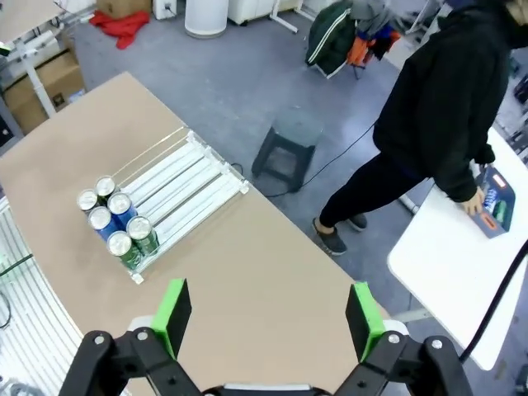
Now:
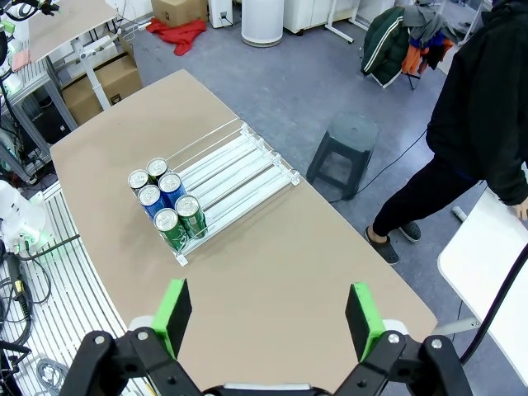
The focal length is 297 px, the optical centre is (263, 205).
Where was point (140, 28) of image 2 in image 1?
[83, 21]
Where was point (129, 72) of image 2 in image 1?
[71, 69]
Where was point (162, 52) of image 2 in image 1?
[104, 46]
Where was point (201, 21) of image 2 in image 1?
[144, 12]
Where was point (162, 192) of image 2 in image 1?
[112, 214]
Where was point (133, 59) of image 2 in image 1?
[74, 56]
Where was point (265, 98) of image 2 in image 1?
[208, 92]
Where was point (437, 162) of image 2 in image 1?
[384, 158]
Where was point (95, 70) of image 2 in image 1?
[36, 69]
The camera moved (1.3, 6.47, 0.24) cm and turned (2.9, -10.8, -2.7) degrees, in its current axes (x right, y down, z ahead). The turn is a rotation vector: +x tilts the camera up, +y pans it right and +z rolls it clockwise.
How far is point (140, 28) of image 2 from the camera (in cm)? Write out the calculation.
Same point in image 1: (83, 21)
Lens distortion: too large to triangulate
Depth ≈ 272.9 cm
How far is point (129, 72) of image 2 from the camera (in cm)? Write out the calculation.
Same point in image 1: (71, 69)
Lens distortion: too large to triangulate
Depth ≈ 179.0 cm
